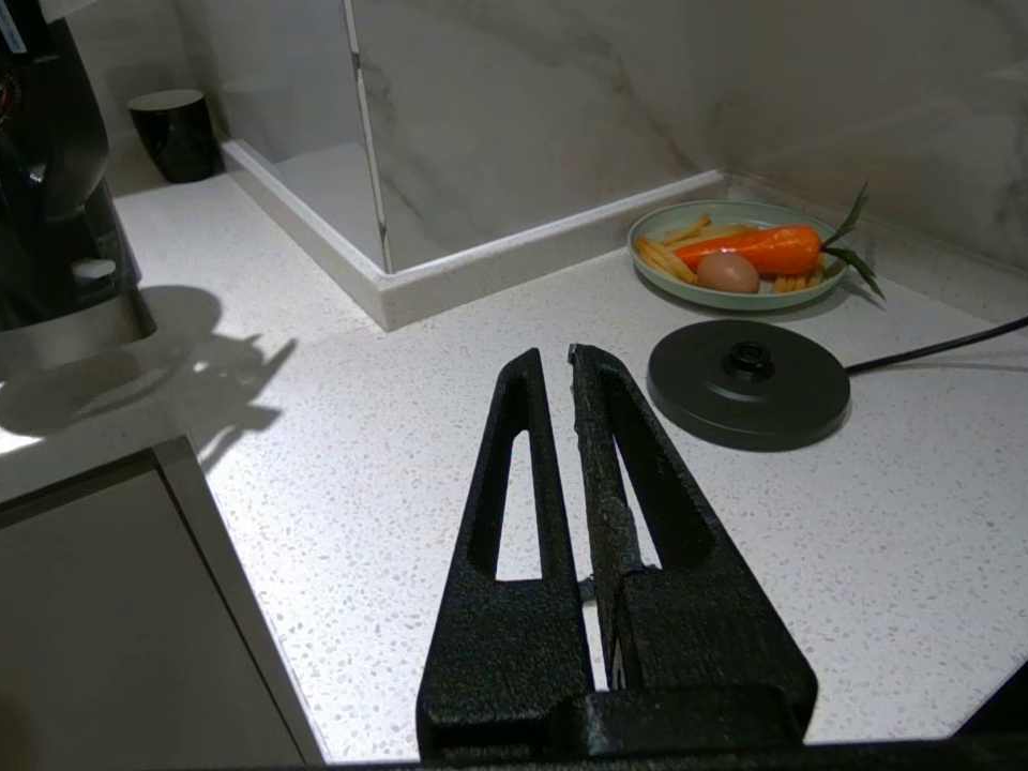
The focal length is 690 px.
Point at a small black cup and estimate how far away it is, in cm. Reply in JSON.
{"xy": [171, 134], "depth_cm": 85.7}
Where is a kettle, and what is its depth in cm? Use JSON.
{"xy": [40, 236], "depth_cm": 45.0}
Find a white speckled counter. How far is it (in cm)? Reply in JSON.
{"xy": [359, 450], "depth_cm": 47.7}
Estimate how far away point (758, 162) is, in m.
0.714
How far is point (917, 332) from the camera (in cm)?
55.3
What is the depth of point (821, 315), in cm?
57.7
